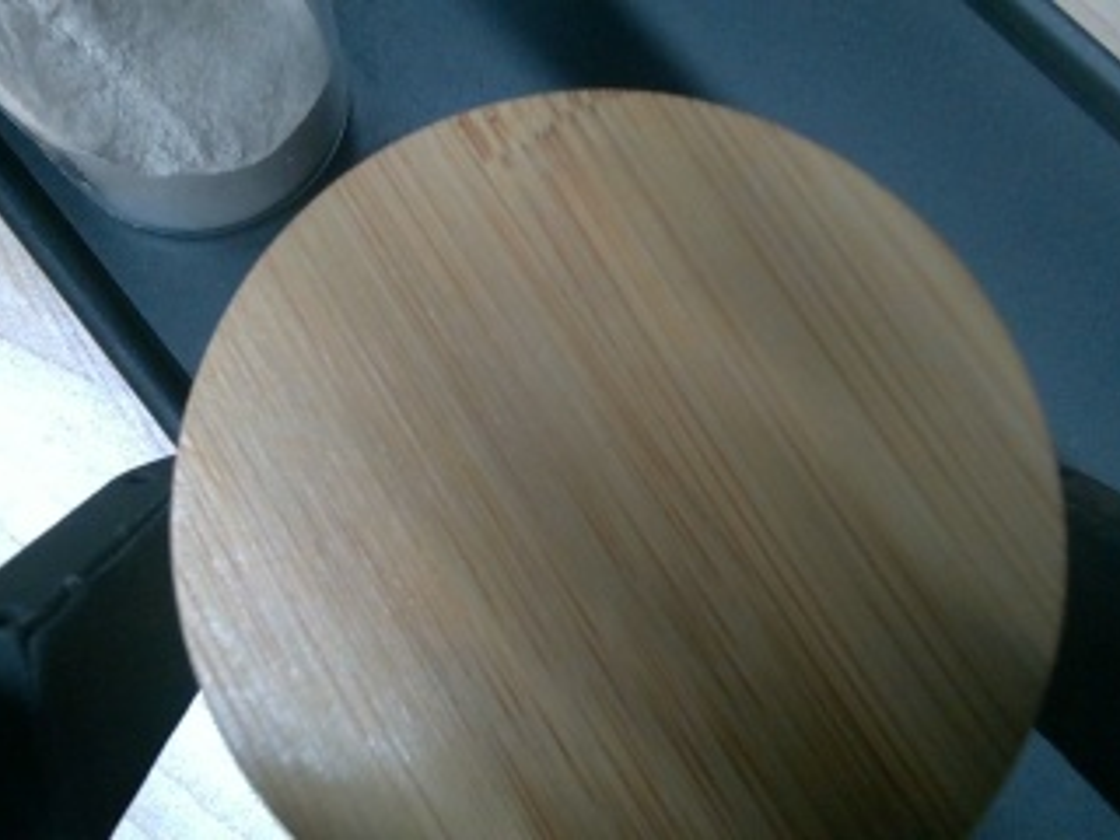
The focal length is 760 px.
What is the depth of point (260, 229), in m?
0.153
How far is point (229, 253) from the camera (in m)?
0.152
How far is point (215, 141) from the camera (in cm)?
13.0
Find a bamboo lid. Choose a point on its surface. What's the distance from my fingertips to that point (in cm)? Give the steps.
Where the fingertips would meet: at (570, 464), depth ≈ 11.2 cm
Bamboo lid: at (617, 474), depth ≈ 5.8 cm
Ahead = object depth - fingertip depth = 5.8 - 11.2 = -5.4 cm
Right of the fingertips ≈ -0.1 cm
Down from the fingertips ≈ -0.2 cm
Total distance = √(ahead² + right² + down²) = √((-5.4)² + (-0.1)² + (-0.2)²) = 5.4 cm
